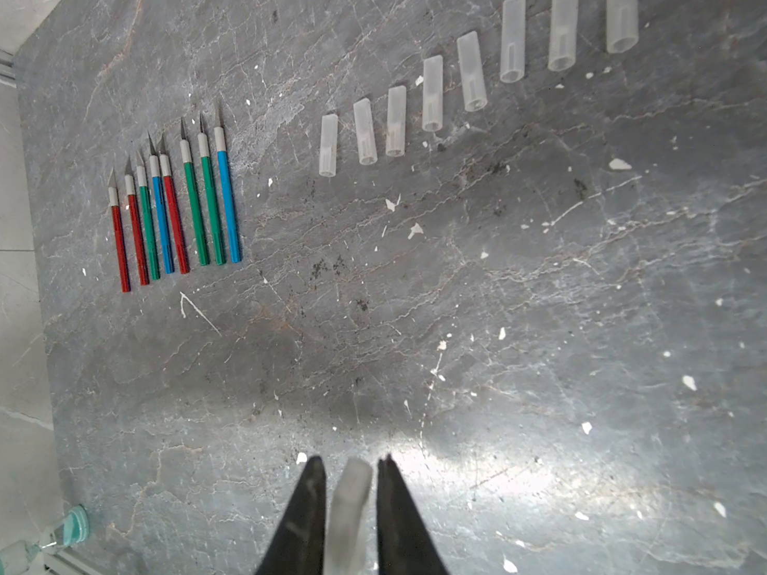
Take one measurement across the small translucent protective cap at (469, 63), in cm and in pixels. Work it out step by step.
True size ≈ 4.2 cm
Edges: (466, 34), (476, 110)
Size in pixels = sqrt((476 - 466)^2 + (110 - 34)^2) = 77 px
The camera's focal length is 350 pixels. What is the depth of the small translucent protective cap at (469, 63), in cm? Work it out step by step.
Depth = focal length * true size / size in pixels = 350 * 4.2 / 77 = 19.1 cm
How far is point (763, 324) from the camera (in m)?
0.157
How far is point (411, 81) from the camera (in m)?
0.229
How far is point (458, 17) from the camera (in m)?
0.213
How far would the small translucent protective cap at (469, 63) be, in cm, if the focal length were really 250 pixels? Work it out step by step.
Depth = focal length * true size / size in pixels = 250 * 4.2 / 77 = 13.6 cm
